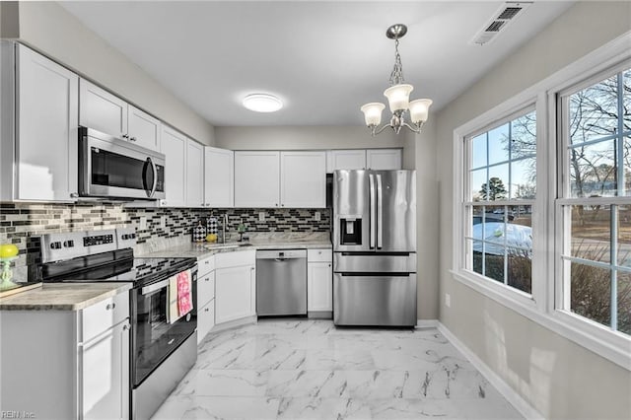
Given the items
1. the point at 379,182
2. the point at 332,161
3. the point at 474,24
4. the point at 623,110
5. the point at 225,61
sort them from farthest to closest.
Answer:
the point at 332,161 → the point at 379,182 → the point at 225,61 → the point at 474,24 → the point at 623,110

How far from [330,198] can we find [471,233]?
5.62ft

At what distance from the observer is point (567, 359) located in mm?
1657

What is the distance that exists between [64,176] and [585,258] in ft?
9.32

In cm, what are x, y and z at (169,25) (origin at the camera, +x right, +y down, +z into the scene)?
(-86, -108, 184)

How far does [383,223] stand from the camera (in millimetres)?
3420

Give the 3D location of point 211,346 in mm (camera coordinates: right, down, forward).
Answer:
(-997, 1309, 3014)

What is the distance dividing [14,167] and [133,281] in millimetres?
786

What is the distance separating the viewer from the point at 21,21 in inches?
57.3

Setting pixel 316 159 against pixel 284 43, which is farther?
pixel 316 159

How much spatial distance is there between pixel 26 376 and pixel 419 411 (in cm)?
214

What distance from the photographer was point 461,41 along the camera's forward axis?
2.00 metres

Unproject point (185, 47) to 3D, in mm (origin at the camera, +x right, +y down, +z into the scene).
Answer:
(-864, -1081, 2096)

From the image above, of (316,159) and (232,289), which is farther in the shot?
(316,159)

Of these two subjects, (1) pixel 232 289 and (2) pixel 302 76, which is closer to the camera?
(2) pixel 302 76

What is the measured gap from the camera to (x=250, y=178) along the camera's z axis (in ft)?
13.3

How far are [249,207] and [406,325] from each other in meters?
2.35

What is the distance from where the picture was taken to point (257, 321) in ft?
12.1

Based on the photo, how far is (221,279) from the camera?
10.9 feet

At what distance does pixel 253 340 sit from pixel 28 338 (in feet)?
6.49

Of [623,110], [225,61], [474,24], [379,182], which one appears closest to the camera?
[623,110]

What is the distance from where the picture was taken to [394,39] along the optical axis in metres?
1.97

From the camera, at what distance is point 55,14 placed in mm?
1645
